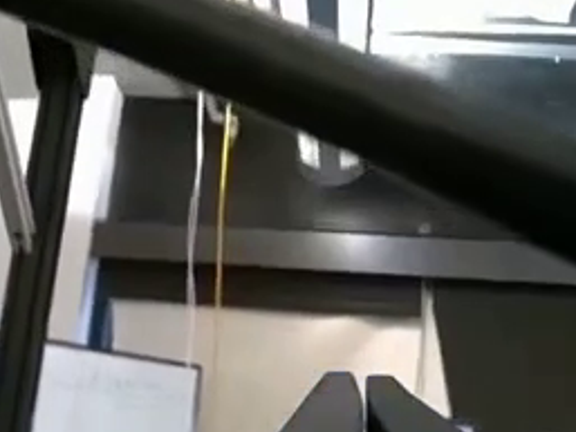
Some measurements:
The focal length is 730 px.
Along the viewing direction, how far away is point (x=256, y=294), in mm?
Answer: roughly 3630 mm
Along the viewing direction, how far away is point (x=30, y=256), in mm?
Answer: roughly 696 mm
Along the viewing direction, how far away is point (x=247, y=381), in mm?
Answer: roughly 3488 mm
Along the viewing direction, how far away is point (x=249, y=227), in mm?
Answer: roughly 3725 mm
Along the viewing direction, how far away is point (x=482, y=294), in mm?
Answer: roughly 3448 mm
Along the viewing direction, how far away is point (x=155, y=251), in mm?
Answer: roughly 3711 mm
